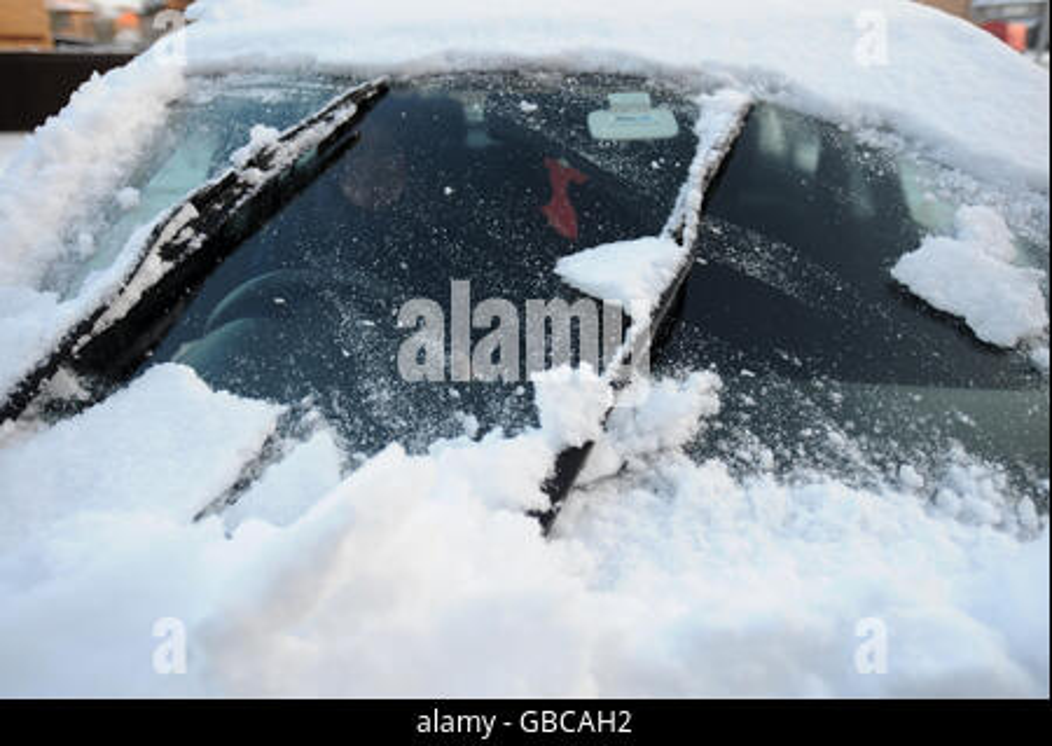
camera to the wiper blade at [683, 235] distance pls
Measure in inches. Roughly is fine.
52 in
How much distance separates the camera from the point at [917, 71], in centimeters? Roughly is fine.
139 cm
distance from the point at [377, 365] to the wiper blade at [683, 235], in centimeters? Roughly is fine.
34 cm
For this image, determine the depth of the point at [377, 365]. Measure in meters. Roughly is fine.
1.26 m
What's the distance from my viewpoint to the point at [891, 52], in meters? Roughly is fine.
1.42 m
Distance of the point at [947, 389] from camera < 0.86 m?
no
